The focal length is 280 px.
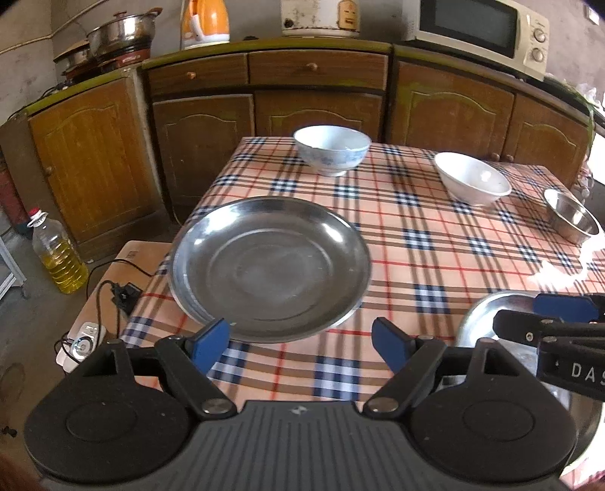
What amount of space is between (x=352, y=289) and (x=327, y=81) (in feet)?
2.038

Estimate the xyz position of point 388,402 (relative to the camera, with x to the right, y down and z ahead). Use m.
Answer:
(0.022, 0.036, 0.062)

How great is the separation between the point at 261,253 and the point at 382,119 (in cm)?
61.9

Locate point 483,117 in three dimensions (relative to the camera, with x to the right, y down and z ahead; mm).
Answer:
(528, -408, 616)

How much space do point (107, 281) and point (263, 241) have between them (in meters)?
0.205

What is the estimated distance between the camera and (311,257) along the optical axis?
1.082ft

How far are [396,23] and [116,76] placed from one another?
1.074 meters

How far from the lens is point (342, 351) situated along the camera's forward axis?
9.67 inches

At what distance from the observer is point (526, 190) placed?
496mm

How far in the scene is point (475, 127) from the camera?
25.41 inches

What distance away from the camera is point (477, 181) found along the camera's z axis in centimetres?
45.0

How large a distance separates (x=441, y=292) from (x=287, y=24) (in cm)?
91.3

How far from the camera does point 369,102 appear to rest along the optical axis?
2.240 ft

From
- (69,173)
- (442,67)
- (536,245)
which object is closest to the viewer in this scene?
(536,245)

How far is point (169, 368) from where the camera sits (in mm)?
74

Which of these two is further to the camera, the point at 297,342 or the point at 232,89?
the point at 232,89

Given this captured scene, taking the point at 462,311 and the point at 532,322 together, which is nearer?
the point at 532,322

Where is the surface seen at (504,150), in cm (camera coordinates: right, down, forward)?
(63.1, -33.3, 65.9)

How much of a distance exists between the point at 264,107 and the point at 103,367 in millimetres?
820

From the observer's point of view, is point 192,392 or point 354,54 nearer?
point 192,392

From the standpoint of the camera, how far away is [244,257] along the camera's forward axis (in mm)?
325

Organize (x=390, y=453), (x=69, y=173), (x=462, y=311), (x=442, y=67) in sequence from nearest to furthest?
1. (x=390, y=453)
2. (x=462, y=311)
3. (x=442, y=67)
4. (x=69, y=173)

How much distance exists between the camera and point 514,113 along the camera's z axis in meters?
0.574
